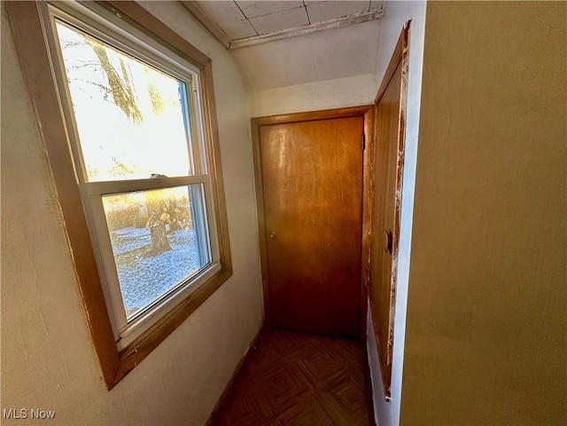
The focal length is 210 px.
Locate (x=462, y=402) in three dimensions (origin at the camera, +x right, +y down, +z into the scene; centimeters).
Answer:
(52, 55, 62)

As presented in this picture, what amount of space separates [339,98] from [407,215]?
1269 millimetres

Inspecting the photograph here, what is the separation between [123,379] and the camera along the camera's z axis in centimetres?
78

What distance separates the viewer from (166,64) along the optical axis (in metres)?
1.02

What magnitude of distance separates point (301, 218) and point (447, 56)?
4.51ft

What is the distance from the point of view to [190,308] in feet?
3.53

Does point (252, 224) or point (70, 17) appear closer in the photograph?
point (70, 17)

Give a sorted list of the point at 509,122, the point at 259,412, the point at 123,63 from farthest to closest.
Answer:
1. the point at 259,412
2. the point at 123,63
3. the point at 509,122

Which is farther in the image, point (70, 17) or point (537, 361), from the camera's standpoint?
point (70, 17)

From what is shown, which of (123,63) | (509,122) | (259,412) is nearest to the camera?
(509,122)

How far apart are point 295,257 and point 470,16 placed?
1.65 metres

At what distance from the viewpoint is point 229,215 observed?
4.78ft

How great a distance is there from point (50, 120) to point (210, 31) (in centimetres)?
103

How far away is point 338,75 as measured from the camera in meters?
1.51

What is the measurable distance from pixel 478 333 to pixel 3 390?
1187 mm

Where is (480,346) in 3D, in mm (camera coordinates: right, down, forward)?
(533, 361, 576)

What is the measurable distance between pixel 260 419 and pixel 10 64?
1867 millimetres

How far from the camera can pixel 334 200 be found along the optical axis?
167 cm

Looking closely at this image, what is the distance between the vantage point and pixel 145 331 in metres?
0.90

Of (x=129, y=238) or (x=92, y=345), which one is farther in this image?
(x=129, y=238)

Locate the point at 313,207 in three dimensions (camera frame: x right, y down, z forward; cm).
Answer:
(24, -5, 173)

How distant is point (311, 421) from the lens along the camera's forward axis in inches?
50.3

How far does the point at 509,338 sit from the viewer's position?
557mm
